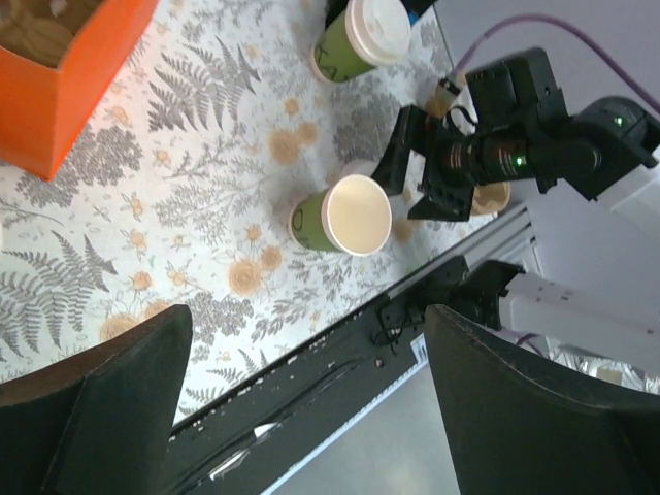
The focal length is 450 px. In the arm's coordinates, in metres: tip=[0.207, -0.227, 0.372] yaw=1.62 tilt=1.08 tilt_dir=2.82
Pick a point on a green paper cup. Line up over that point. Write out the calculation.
Green paper cup: at (364, 41)
Going straight down, the gripper lands at: (117, 297)
Offset right in the picture ≈ 0.226 m
Offset up in the picture ≈ 0.286 m
Picture right, in the arm's axes = (cos(yaw), sin(yaw)) = (cos(1.62), sin(1.62)) = (-0.049, 0.999)
Picture up, in the arm's axes = (-sin(yaw), cos(yaw)) = (-0.999, -0.049)
Move = offset right × picture right + offset up × picture up = 0.226 × (-0.049, 0.999) + 0.286 × (-0.999, -0.049) = (-0.297, 0.212) m
Target = tip + move = (0.207, -0.227) + (-0.297, 0.212) = (-0.090, -0.015) m
Distance to move = √((-0.297)² + 0.212²) = 0.365 m
Lined up already (within 0.02 m)? 0.365 ≥ 0.02, so no
